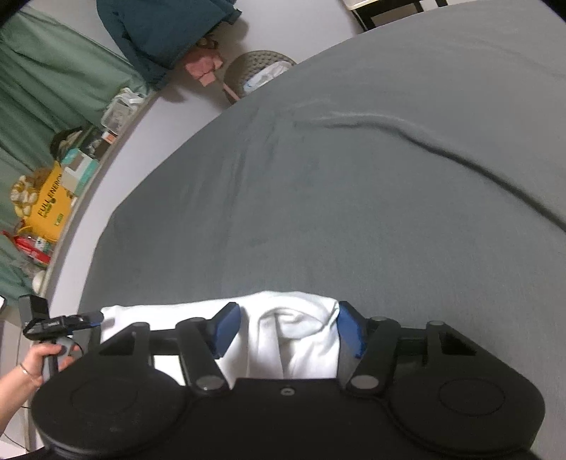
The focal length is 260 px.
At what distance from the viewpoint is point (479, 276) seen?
101mm

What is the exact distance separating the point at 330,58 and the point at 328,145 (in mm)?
204

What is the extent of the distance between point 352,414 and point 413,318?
0.257 ft

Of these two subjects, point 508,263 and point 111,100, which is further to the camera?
point 111,100

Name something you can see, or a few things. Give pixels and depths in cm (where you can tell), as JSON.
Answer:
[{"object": "yellow box", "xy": [48, 205]}, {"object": "woven basket", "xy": [261, 64], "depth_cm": 126.2}, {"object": "dark teal jacket", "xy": [163, 28]}]

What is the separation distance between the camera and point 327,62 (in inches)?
11.77

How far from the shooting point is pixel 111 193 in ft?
2.707

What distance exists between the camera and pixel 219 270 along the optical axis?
22.0cm

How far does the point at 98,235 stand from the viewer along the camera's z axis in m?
0.750

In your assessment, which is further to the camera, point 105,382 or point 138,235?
point 138,235

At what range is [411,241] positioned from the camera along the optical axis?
0.131 metres

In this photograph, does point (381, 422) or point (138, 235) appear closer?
point (381, 422)

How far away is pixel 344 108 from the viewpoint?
0.221 meters

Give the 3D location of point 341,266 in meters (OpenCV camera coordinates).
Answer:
(0.031, 0.011, 0.152)

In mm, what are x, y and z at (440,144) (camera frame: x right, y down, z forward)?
(99, -67, 142)

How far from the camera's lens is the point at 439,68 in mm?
170

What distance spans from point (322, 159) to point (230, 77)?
1.453 meters

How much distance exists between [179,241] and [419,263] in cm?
26.0
